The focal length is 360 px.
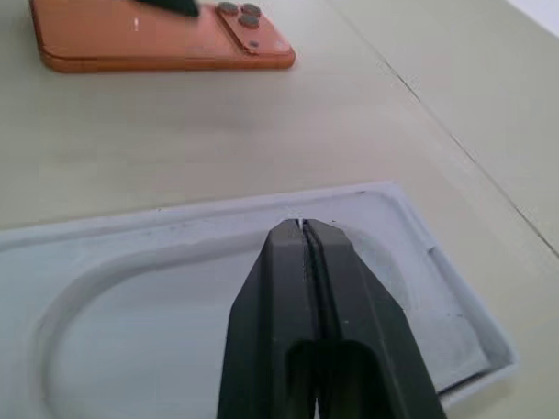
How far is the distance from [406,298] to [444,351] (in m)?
0.023

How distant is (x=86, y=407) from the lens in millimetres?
100

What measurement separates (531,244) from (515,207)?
3.0 cm

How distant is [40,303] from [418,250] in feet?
0.514

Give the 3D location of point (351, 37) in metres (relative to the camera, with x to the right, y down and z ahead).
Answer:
(0.067, -0.163, 0.340)

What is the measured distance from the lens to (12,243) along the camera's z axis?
0.125m

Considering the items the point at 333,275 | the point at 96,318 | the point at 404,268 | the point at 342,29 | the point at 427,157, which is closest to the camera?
the point at 333,275

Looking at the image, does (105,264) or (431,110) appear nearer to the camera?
(105,264)

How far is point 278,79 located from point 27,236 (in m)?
0.188

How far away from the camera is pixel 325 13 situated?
0.362 m

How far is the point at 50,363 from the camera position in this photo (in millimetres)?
105

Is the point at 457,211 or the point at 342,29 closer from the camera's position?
the point at 457,211

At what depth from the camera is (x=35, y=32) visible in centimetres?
20.6

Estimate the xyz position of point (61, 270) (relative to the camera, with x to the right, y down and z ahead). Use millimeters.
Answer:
(-75, 21, 122)

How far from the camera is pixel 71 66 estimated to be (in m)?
0.194

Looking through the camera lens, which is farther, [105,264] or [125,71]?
[125,71]

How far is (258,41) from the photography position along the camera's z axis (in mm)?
262

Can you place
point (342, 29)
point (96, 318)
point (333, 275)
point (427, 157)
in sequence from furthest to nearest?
point (342, 29) > point (427, 157) > point (96, 318) > point (333, 275)

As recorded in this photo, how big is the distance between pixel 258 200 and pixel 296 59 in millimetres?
162

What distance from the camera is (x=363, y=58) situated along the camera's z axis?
319mm

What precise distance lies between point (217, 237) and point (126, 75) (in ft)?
0.421

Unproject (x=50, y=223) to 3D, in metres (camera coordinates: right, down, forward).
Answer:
(-0.087, 0.005, 0.134)

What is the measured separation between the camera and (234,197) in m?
0.169
